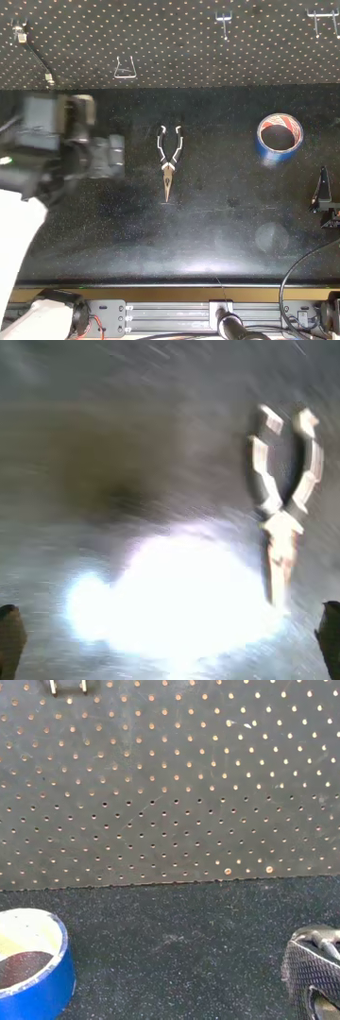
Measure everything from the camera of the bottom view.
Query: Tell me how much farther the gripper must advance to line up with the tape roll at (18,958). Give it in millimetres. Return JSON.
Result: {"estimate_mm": 132}
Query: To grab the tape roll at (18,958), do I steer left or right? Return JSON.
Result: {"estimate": "left"}
